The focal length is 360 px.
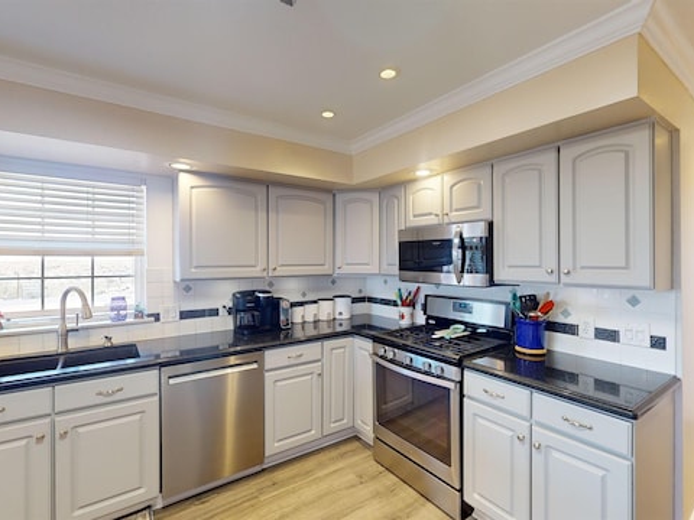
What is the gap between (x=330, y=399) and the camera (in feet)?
9.33

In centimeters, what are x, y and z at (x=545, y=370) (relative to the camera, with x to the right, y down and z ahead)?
(104, 58, 188)

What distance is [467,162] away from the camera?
2348 millimetres

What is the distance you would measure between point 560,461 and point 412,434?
0.95 metres

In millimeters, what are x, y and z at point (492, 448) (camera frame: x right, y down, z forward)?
(773, 1000, 1913)

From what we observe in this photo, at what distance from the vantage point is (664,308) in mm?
1819

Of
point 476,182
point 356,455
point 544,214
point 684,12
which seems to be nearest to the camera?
point 684,12

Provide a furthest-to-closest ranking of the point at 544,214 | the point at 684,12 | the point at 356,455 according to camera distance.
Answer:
the point at 356,455
the point at 544,214
the point at 684,12

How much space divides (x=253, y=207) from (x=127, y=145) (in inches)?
36.6

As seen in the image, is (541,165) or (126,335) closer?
(541,165)

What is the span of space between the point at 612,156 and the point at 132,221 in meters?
3.02

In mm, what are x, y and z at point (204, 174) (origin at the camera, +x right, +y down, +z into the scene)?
(-1017, -617, 2644)

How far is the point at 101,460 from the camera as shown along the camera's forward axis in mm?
2013

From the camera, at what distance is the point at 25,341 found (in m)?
2.27

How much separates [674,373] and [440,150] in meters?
1.69

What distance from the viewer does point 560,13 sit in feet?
4.68

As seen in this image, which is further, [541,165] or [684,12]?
[541,165]

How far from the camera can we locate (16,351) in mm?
2239

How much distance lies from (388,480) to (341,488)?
12.7 inches

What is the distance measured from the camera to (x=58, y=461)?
191 cm

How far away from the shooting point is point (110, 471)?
2.03 metres

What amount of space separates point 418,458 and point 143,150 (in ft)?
8.29
